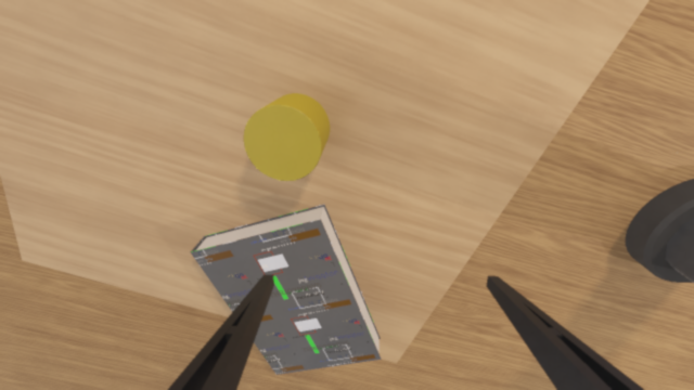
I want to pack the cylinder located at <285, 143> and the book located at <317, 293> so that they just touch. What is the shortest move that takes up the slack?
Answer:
4 cm.
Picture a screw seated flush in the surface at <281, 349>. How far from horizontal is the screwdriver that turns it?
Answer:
90°.
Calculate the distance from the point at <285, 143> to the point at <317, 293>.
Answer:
15 cm.
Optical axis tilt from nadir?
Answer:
28°.
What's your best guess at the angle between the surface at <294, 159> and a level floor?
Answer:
0°.
